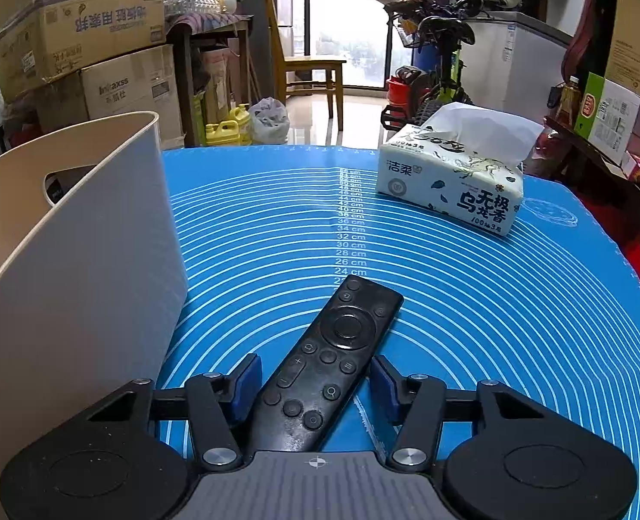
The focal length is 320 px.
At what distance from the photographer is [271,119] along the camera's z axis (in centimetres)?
150.3

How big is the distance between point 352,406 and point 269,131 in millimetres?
1554

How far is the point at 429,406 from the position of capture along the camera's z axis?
75 millimetres

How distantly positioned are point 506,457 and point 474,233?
0.245 m

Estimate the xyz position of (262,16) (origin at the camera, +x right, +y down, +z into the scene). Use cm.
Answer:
(-31.4, -138.3, 140.8)

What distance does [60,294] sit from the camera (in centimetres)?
7.1

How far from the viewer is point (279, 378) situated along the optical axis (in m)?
0.144

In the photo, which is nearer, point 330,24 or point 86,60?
point 86,60

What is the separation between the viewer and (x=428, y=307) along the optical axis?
0.197 metres

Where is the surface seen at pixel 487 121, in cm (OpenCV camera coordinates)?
(15.1, -12.9, 24.6)

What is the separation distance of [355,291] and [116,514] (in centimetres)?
16.8

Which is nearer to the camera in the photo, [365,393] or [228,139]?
[365,393]

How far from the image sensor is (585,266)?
236 millimetres

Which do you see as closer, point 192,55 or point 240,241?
point 240,241

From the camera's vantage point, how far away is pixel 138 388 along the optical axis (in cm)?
7.7

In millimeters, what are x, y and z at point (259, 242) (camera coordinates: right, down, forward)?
(-46, -13, 243)

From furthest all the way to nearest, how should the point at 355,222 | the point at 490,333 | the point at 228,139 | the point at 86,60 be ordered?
the point at 228,139, the point at 86,60, the point at 355,222, the point at 490,333

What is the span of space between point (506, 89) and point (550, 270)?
1095 mm

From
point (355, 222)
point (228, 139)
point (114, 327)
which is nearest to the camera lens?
point (114, 327)

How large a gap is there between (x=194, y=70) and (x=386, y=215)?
1113 millimetres

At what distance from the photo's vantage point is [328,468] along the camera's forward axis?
0.169 feet

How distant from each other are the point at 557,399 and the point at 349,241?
0.611ft

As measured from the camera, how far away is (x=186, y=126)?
1.025 metres
